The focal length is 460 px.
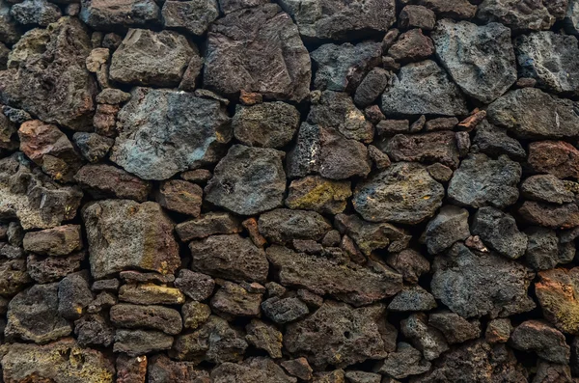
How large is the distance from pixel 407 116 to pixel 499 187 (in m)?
0.85

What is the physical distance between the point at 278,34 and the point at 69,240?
220 centimetres

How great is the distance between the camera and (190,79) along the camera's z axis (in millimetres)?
3521

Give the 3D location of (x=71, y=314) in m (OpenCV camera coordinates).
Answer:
(-1.50, 0.85, 3.20)

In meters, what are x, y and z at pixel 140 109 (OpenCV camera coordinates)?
(-1.14, -0.62, 3.53)

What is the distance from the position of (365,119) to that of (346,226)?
2.74 feet

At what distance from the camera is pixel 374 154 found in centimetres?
346

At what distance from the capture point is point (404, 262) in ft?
11.1

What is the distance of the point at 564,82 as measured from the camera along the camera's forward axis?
143 inches

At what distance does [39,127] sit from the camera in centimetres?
346

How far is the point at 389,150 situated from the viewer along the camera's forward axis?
3.51 metres

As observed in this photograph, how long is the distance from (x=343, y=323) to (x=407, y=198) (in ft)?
3.38

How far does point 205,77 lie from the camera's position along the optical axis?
3.54 m

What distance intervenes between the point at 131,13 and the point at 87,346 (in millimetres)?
2495

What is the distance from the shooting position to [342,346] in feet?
10.9

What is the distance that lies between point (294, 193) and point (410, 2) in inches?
71.7

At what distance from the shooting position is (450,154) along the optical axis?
3.46 m

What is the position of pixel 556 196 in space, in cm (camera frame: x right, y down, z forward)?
(194, 4, 337)
